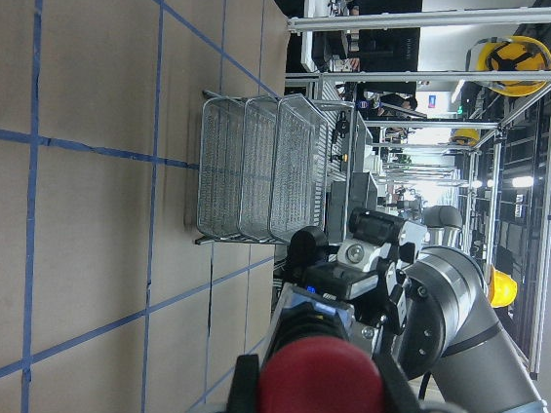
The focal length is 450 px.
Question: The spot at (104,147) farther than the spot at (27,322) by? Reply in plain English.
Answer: Seen from the camera, the spot at (104,147) lies further off than the spot at (27,322) by about 10.6 cm.

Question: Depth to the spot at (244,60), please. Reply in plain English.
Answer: From the lens, the spot at (244,60) is about 104.7 cm away.

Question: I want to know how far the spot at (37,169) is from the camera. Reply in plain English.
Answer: The depth of the spot at (37,169) is 48.8 cm.

